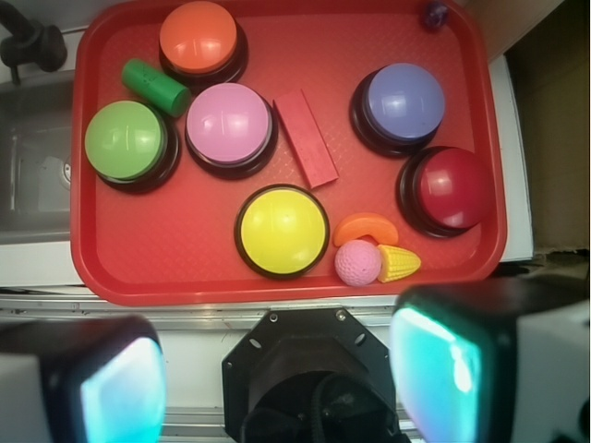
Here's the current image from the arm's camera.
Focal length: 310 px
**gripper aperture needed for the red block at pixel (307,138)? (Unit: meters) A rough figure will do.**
Around 0.03 m

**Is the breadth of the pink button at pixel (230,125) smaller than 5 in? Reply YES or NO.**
YES

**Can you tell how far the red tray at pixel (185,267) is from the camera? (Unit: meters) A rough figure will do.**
Around 0.28 m

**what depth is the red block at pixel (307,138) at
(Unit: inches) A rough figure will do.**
Around 11 in

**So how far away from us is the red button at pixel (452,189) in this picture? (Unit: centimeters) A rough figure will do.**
Around 26 cm

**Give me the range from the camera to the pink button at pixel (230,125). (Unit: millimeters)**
Around 256 mm

